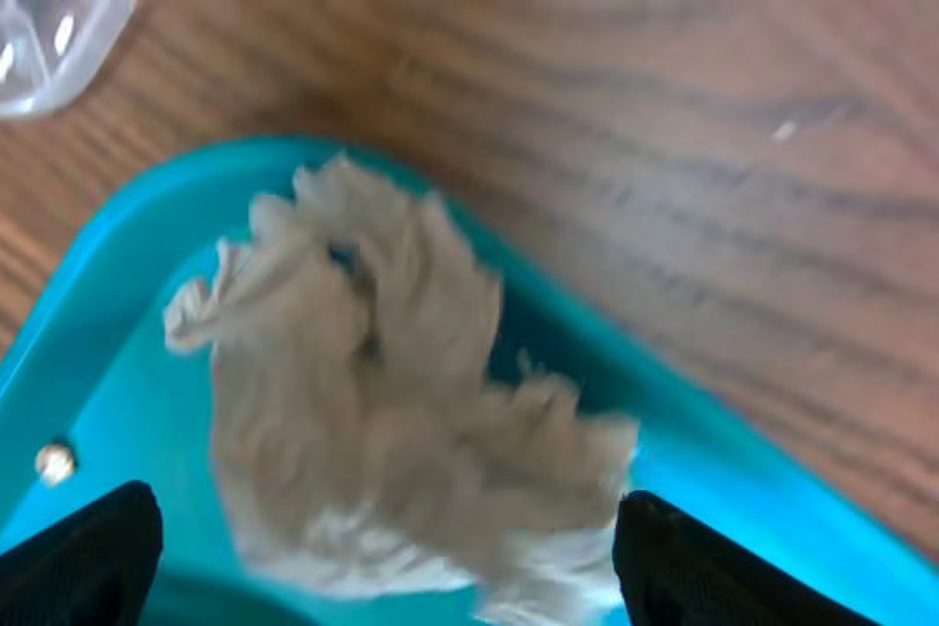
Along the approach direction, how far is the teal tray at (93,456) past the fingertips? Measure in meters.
Approximately 0.031 meters.
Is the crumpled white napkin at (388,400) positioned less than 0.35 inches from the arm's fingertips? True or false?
False
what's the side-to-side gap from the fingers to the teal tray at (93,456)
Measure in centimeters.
Best guess: 6.8 centimeters left.
